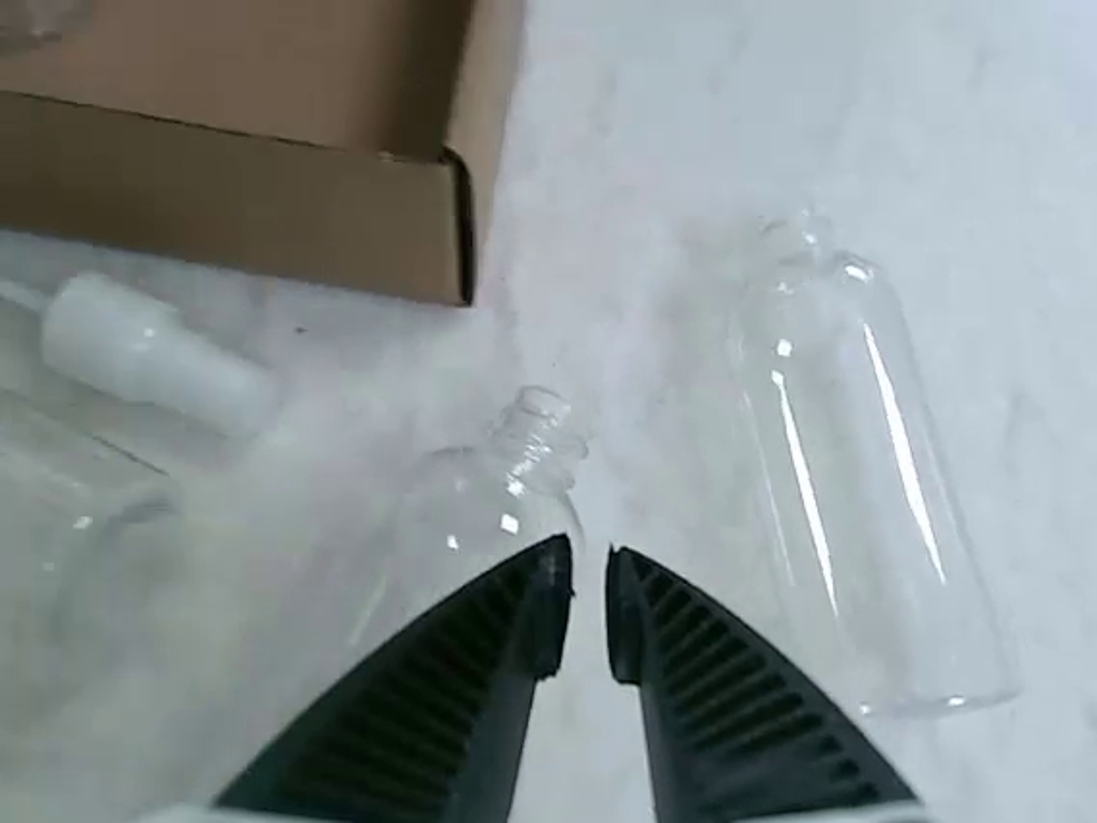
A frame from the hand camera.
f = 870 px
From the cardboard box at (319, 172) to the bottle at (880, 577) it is 141 mm.
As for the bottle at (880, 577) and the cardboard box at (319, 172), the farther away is the bottle.
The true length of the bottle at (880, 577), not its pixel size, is 121 mm.
